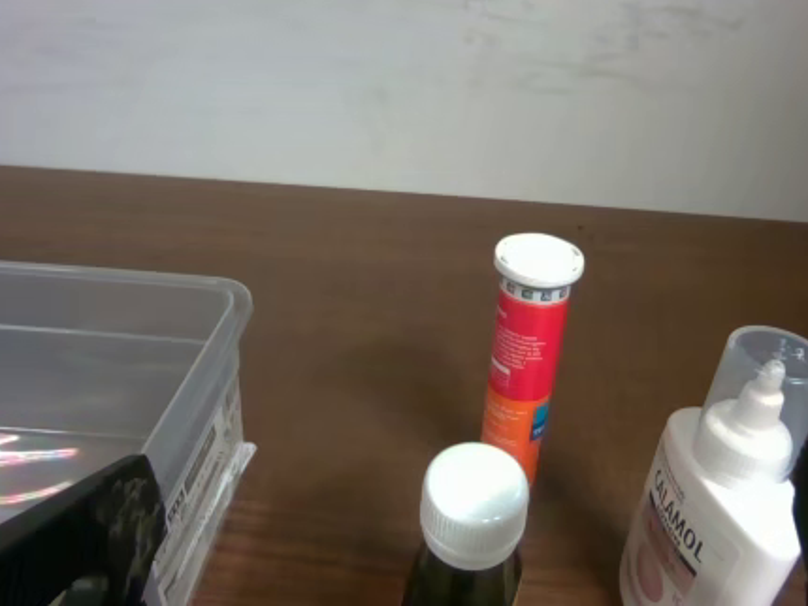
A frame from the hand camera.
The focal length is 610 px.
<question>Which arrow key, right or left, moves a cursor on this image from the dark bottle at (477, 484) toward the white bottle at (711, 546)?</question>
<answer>Right</answer>
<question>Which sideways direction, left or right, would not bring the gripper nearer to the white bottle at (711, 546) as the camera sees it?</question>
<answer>Left</answer>
